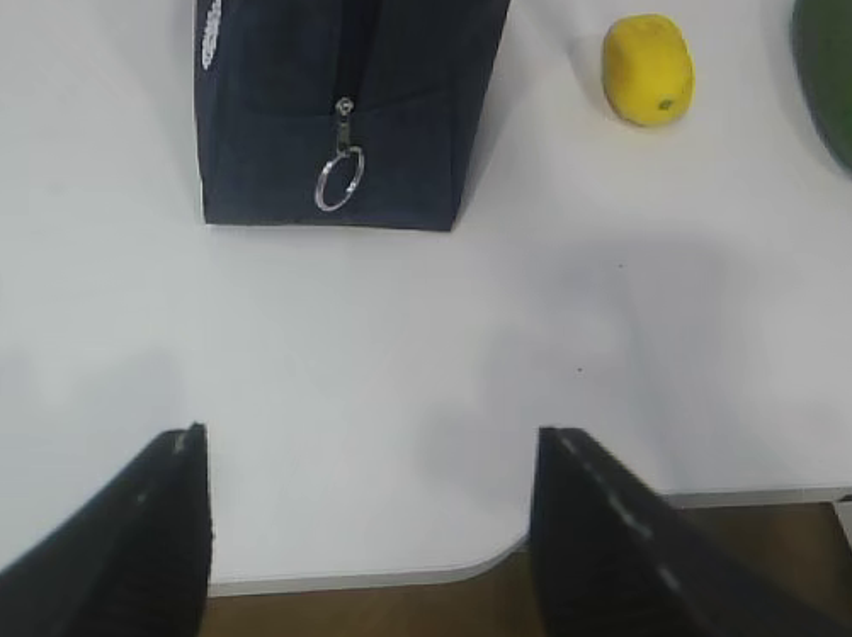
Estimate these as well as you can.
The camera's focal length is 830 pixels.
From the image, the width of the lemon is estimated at forty-nine millimetres.
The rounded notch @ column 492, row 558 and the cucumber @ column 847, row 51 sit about three hundred sixty-one millimetres from each other.
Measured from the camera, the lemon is four hundred sixty-four millimetres away.
